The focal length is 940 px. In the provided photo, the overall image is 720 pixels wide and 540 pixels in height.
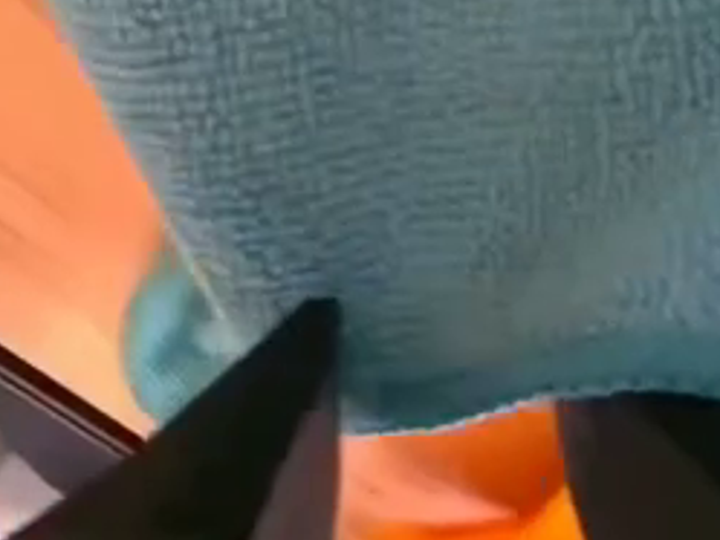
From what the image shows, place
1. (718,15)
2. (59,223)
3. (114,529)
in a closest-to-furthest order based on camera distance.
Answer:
(114,529) < (718,15) < (59,223)

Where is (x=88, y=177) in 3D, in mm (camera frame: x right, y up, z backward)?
(-71, 24, -246)

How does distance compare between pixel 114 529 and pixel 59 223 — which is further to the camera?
pixel 59 223

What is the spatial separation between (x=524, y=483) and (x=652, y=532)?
8.64 inches

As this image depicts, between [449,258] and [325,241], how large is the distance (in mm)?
15

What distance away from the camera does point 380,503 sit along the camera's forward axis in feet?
1.16

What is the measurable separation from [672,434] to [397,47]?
4.9 centimetres

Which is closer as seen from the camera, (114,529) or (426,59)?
(114,529)

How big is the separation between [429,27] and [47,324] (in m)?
0.27

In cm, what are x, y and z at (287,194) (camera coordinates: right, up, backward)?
(-0.8, 0.9, -10.9)

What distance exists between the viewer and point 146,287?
265 millimetres

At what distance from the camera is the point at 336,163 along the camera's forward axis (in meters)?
0.11

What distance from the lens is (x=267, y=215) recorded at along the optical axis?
0.361ft

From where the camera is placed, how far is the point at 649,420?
0.08m

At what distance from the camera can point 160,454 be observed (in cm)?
7.0

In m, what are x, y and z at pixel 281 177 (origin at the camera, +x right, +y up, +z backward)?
(-0.009, 0.011, -0.108)

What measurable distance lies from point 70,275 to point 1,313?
0.199 ft

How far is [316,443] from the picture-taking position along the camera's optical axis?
81 mm

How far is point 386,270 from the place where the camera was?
110 millimetres

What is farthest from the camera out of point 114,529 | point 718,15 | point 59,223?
point 59,223

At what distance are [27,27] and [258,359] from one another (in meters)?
0.15

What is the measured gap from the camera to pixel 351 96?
10.3 centimetres
